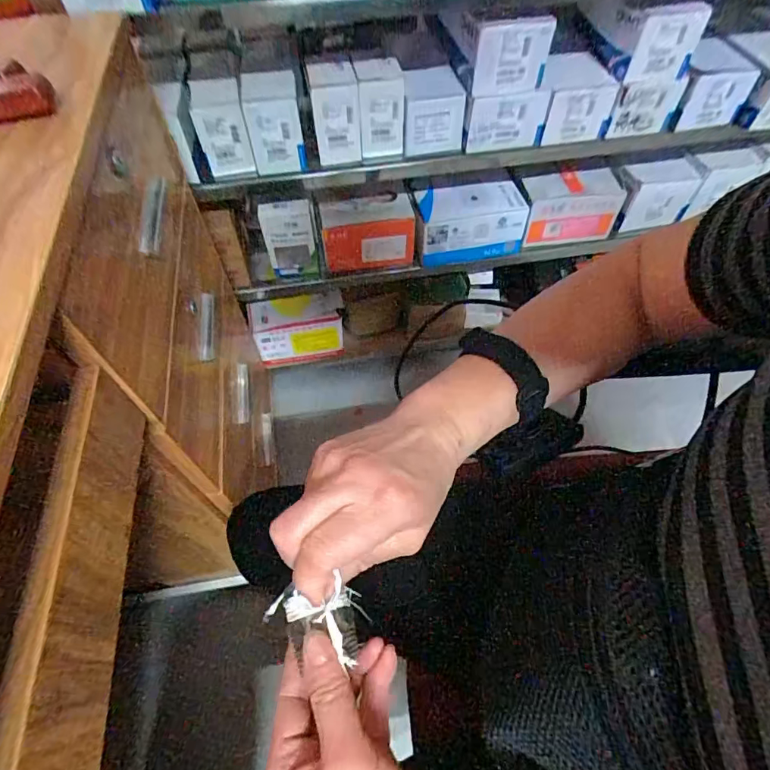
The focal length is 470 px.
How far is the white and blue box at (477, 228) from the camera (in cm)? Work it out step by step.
Edge pixels: (419, 228), (528, 216)
Physical span ≈ 20.4 cm
Span in the image = √((528 − 419)² + (228 − 216)²) = 110 px
Depth = focal length × physical span / span in the image = 470 × 20.4 / 110 = 87.2 cm
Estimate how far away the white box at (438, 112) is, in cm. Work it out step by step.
Edge pixels: (435, 66), (435, 155)
Physical span ≈ 13.4 cm
Span in the image = 155 − 66 = 89 px
Depth = focal length × physical span / span in the image = 470 × 13.4 / 89 = 70.8 cm
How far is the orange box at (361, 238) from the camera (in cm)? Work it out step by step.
Edge pixels: (320, 233), (415, 233)
Physical span ≈ 17.4 cm
Span in the image = 415 − 320 = 95 px
Depth = focal length × physical span / span in the image = 470 × 17.4 / 95 = 86.1 cm
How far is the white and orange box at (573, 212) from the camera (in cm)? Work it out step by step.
Edge pixels: (525, 192), (627, 192)
Physical span ≈ 19.2 cm
Span in the image = 627 − 525 = 102 px
Depth = focal length × physical span / span in the image = 470 × 19.2 / 102 = 88.5 cm
